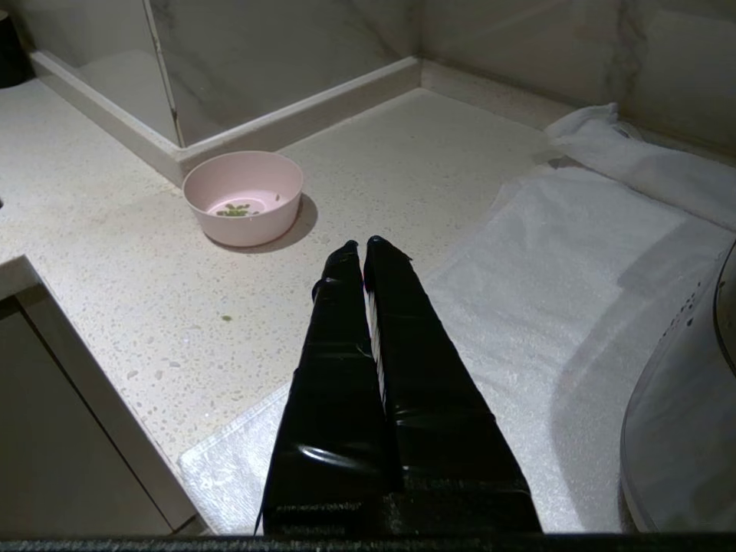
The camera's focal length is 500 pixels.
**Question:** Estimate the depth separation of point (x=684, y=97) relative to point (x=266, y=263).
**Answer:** 8.8 cm

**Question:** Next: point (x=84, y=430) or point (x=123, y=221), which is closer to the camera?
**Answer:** point (x=123, y=221)

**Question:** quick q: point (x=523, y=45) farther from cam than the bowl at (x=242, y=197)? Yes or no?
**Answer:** yes

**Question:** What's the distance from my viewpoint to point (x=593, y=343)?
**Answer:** 39.0 cm

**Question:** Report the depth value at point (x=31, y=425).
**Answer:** 58.5 cm

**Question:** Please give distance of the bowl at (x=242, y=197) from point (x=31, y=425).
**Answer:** 39.8 cm

